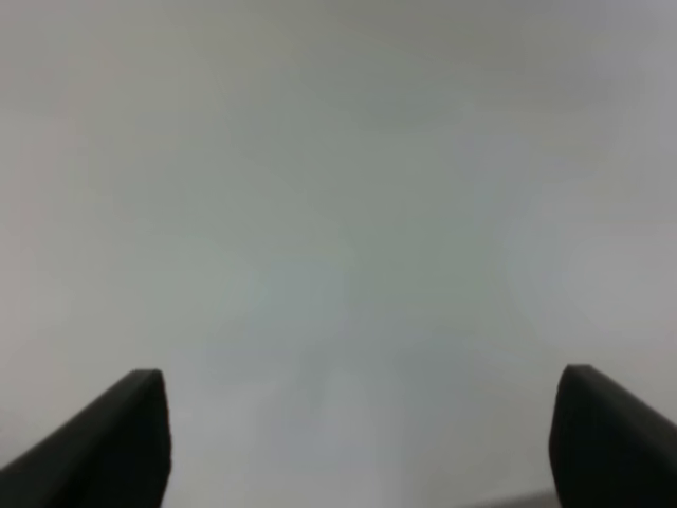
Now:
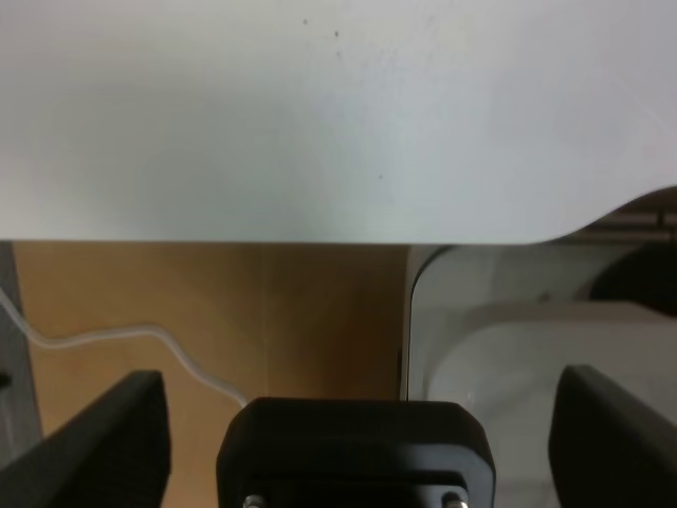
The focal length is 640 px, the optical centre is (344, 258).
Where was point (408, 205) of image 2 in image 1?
out of view
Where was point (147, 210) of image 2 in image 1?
out of view
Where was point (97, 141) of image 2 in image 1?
out of view
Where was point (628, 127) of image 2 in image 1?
out of view
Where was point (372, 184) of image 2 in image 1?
out of view
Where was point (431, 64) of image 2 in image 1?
out of view
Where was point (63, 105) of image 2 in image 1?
out of view
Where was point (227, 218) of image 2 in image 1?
out of view
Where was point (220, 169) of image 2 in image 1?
out of view
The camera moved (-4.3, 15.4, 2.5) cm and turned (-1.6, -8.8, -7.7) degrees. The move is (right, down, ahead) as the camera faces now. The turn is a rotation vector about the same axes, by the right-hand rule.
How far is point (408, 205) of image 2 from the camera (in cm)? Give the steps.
Match in image 1: out of view, so can't triangulate
Depth by eye ≈ 21.4 cm
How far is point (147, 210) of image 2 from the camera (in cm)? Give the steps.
Match in image 1: out of view, so can't triangulate
Depth by eye ≈ 22.2 cm
